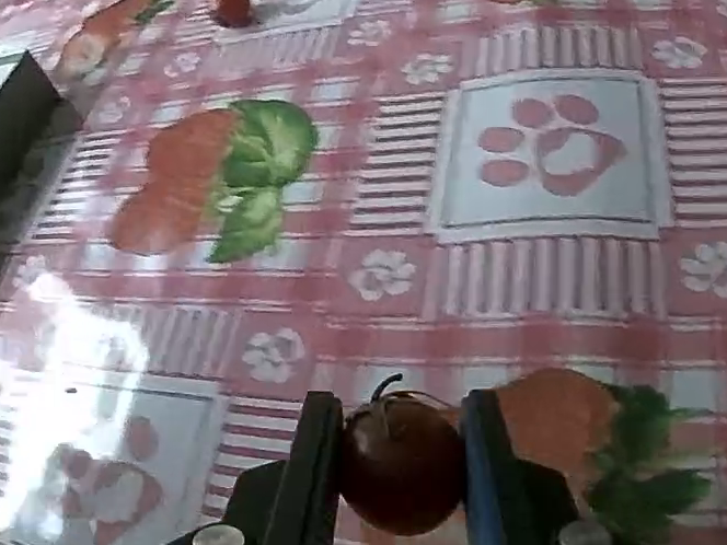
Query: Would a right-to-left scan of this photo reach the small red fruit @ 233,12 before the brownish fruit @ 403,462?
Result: no
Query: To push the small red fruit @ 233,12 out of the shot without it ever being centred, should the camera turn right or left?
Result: right
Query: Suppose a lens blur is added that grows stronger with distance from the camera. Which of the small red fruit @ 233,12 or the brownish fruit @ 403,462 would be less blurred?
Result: the brownish fruit
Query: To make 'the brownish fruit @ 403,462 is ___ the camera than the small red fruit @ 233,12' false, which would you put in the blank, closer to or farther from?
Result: farther from
